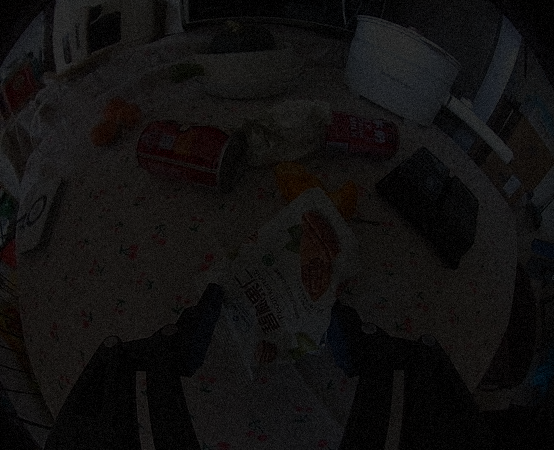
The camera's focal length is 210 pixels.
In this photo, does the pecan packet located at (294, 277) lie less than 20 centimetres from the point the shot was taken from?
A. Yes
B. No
A
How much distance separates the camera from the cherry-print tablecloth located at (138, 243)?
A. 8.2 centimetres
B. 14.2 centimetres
B
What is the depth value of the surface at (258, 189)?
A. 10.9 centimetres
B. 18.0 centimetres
B
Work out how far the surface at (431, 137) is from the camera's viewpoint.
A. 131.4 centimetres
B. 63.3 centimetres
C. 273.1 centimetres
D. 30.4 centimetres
D
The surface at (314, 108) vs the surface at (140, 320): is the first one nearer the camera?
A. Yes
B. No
B
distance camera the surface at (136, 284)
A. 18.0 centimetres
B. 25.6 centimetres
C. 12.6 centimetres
C
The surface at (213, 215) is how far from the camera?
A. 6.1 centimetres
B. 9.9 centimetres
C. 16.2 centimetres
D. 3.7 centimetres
C
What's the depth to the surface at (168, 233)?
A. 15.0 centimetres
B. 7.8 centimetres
A
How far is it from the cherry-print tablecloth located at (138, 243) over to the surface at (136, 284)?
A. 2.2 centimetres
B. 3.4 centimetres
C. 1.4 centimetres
B
